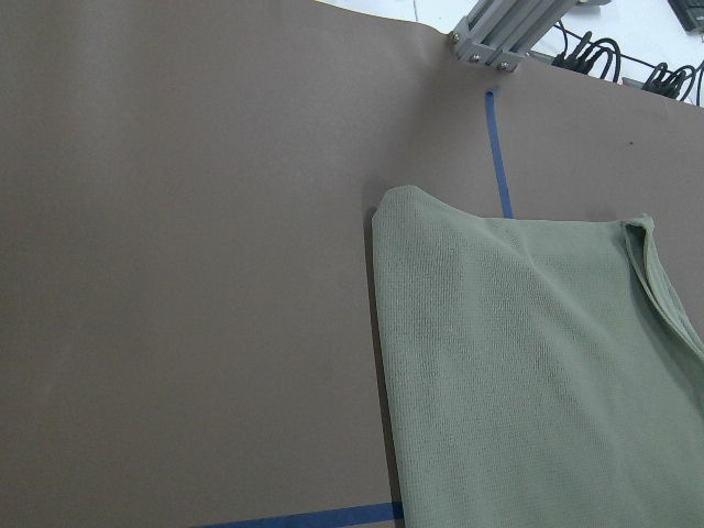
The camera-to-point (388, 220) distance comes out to 377 mm.
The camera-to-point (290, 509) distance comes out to 294 mm.
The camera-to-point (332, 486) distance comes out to 307 mm.
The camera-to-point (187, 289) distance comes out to 313 mm.
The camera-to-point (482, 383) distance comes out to 371 mm.
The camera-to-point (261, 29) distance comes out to 401 mm.
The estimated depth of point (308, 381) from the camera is 323 mm.
